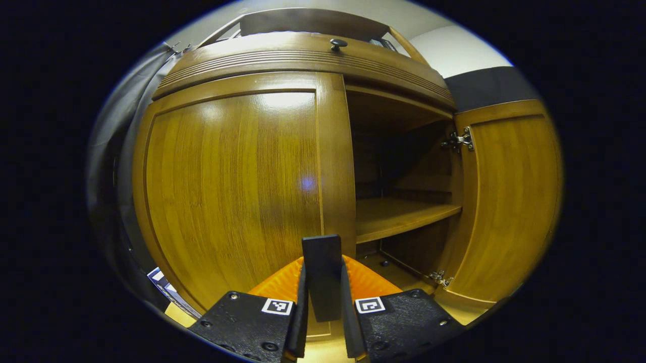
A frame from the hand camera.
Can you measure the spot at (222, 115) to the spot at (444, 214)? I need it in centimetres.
34.0 cm

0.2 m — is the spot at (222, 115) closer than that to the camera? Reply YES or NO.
YES

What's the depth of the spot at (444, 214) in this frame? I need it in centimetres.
21.1 cm

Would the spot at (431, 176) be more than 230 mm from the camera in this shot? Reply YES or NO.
YES

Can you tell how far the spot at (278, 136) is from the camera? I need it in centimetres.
13.5 cm

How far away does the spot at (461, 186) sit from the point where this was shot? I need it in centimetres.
22.8 cm

